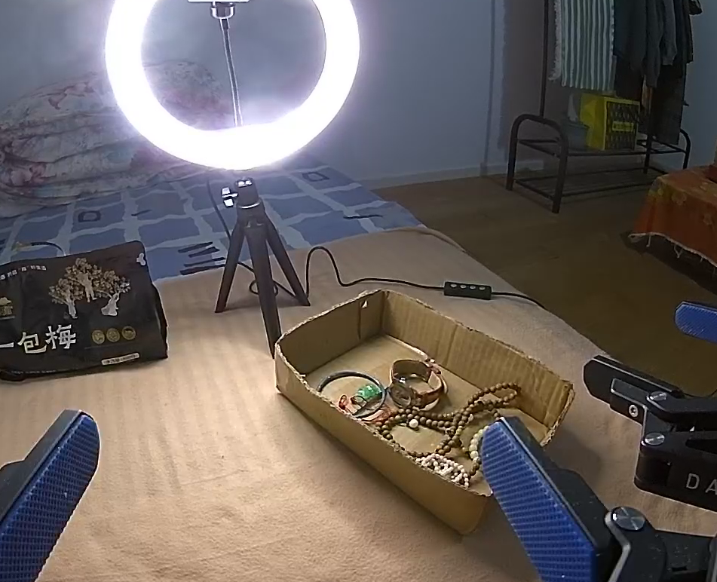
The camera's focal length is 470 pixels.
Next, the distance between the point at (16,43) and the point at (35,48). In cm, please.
7.4
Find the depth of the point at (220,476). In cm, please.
37.3
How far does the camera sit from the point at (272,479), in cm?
37.6
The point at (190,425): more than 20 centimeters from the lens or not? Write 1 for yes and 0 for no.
1
